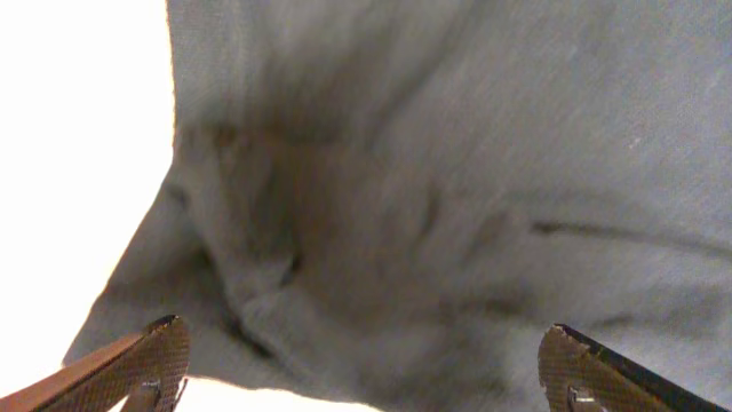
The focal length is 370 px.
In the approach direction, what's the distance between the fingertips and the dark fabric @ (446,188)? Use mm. The dark fabric @ (446,188): 60 millimeters.
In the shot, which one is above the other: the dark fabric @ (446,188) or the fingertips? In the shot, the dark fabric @ (446,188) is above the fingertips.
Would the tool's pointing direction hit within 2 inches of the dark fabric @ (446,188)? yes
